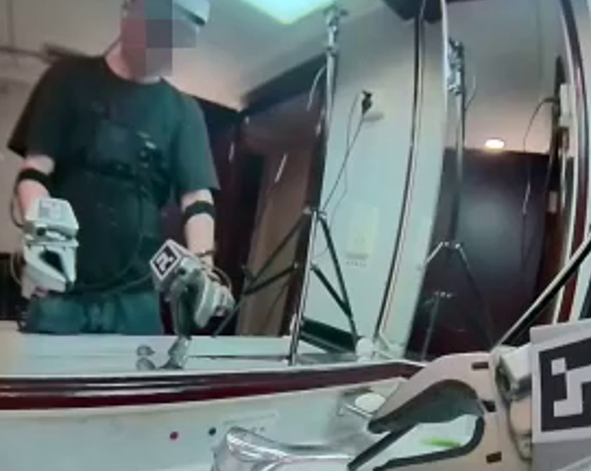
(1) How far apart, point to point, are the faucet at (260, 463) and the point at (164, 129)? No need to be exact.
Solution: Around 86 centimetres
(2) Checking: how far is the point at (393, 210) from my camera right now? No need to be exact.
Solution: Around 109 centimetres
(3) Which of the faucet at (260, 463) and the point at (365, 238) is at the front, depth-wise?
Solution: The faucet at (260, 463)
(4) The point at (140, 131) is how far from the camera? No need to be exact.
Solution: Around 82 centimetres
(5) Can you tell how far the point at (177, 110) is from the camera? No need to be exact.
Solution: Around 90 centimetres
